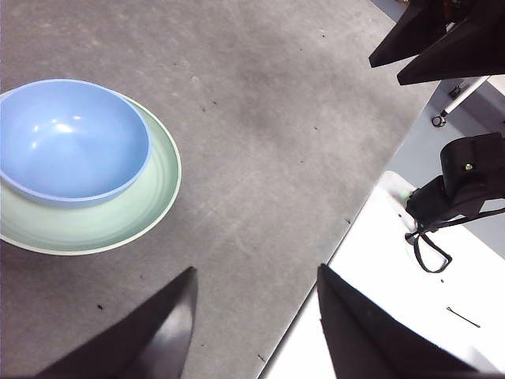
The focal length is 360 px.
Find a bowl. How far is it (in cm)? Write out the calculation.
Location: (72, 138)
Edge pixels: (75, 80), (75, 207)
Size in pixels = 207 − 80 = 127 px
Real size ≈ 12.0 cm
Depth = focal length × real size / size in pixels = 360 × 12.0 / 127 = 34.0 cm
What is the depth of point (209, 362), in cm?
33.0
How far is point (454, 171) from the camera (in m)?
0.439
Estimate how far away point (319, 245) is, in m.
0.448
